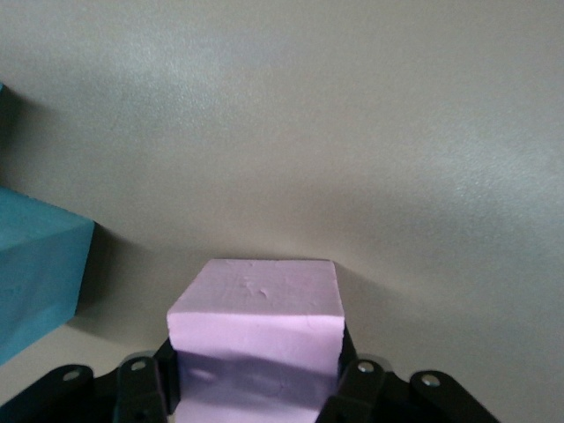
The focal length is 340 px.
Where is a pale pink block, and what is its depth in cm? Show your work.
Position in the image: (257, 325)
Edge pixels: (171, 341), (341, 341)
Size in pixels = 341 - 171 = 170 px
Real size ≈ 6.2 cm
Depth = focal length · real size / size in pixels = 340 · 6.2 / 170 = 12.4 cm
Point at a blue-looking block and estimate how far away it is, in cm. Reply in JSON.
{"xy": [46, 240], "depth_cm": 14.7}
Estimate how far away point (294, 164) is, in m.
0.165
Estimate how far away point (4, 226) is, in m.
0.144
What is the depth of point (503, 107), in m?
0.154
